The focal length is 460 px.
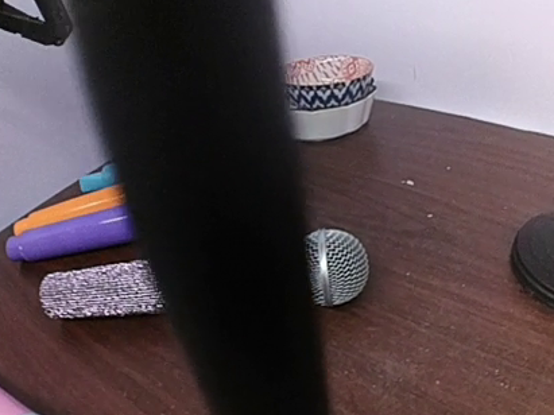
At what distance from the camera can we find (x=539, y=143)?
1.465 ft

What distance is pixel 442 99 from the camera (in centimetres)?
56.7

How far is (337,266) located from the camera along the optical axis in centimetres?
27.1

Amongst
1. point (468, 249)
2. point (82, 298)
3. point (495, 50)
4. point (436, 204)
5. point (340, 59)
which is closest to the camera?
point (82, 298)

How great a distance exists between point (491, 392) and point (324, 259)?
0.126m

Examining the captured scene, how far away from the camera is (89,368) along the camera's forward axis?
0.284 m

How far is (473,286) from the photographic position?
291 millimetres

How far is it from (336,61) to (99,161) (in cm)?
34.6

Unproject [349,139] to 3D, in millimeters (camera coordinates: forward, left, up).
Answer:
(505, -81, 77)

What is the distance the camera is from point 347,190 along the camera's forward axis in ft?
1.370

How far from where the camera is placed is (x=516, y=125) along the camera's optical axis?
51.3 cm

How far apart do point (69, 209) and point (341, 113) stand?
0.295 metres

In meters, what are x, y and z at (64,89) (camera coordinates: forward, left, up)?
(0.543, 0.278, 0.157)

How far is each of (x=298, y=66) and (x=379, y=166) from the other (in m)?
0.192

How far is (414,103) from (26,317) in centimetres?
53.3

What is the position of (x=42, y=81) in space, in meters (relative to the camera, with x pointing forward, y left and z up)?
(0.518, 0.298, 0.164)

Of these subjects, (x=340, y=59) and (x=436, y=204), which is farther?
(x=340, y=59)

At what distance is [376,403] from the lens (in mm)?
231

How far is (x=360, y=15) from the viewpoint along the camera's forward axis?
586 millimetres

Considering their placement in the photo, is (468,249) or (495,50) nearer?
(468,249)

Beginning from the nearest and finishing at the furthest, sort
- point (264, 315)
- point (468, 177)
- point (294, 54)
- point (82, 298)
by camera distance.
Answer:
point (264, 315), point (82, 298), point (468, 177), point (294, 54)

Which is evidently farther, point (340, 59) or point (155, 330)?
point (340, 59)

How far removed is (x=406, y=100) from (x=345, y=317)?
0.410m
